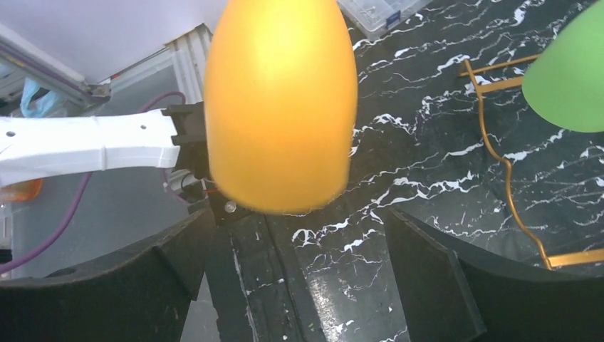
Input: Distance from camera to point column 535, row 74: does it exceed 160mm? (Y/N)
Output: Y.
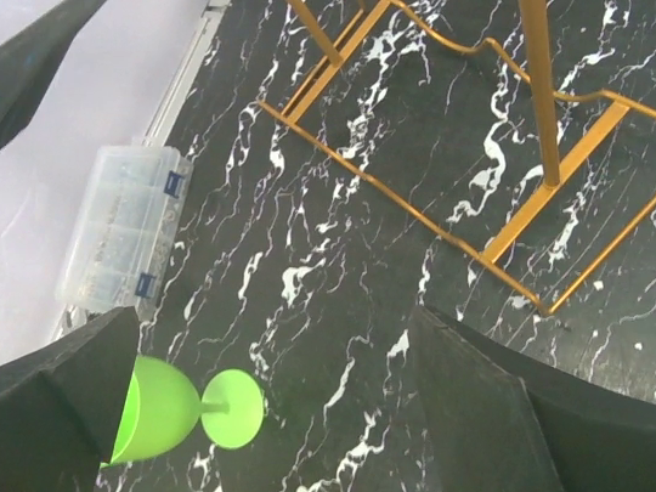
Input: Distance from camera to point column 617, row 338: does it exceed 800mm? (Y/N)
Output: N.
